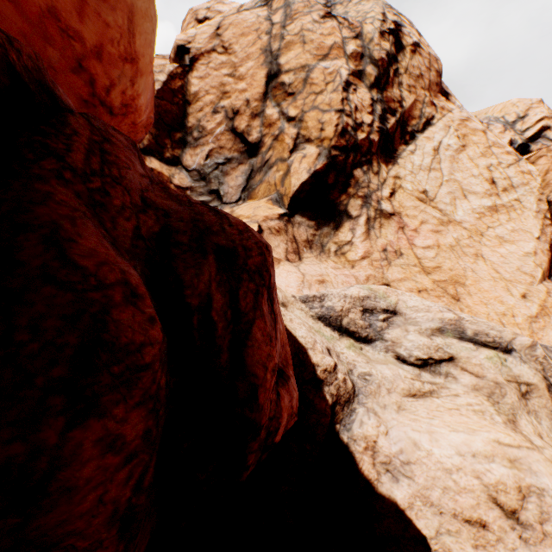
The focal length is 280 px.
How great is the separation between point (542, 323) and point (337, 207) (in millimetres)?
9951

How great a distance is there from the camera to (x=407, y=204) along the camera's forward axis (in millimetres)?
14539

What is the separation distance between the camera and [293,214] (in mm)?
13477

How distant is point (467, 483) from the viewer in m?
4.35

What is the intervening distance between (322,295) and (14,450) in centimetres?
672

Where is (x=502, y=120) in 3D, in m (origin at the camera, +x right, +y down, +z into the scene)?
(17.66, -12.14, 21.53)

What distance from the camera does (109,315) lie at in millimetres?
1438

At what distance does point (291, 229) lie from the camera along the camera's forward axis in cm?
1272

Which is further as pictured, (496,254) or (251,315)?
(496,254)

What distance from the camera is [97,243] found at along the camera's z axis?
5.57 feet

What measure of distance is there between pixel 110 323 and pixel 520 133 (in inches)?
1155

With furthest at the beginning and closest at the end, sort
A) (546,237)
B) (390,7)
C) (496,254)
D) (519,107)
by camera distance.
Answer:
(519,107), (390,7), (546,237), (496,254)

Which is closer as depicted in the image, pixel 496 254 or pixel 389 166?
pixel 496 254

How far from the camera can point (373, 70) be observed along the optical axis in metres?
15.6

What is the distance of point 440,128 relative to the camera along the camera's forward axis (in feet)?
56.9

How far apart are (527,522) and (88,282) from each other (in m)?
6.28

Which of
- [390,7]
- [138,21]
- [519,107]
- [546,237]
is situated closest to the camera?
[138,21]

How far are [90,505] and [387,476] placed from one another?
5343 millimetres

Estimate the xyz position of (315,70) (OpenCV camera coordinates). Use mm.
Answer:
(2134, -11186, 15008)

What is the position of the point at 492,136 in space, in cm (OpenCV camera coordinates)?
(1389, -892, 1767)

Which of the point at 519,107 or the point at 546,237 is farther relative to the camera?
the point at 519,107

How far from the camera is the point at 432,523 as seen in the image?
4.41 m

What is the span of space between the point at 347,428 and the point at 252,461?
3503 mm
